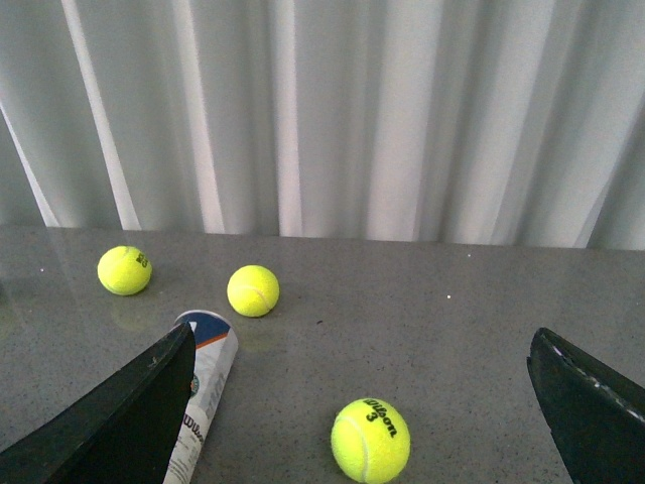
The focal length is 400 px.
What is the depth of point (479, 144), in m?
0.65
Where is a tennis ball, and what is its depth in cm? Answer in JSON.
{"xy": [370, 436], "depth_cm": 32.1}
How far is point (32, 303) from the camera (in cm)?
55.7
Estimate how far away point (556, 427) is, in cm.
8.9
